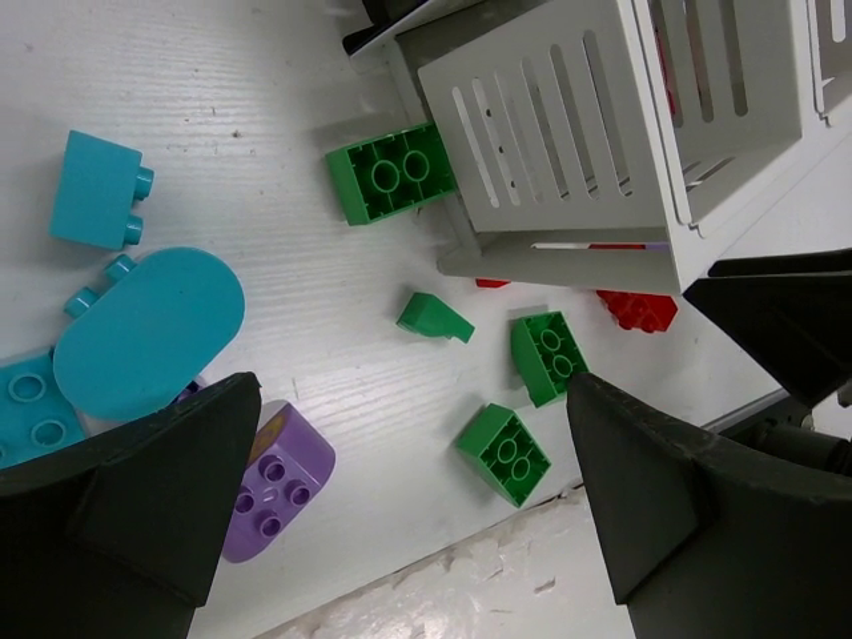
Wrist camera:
[request] How far is the purple lego seen at column 290, row 459 from my fingertips? Use inches. A rough figure will do.
[reply] 4 inches
[request] Is the green brick seen at column 495, row 442 beyond where the jaws end up after a 4 inches advance along their pointing direction?
[reply] no
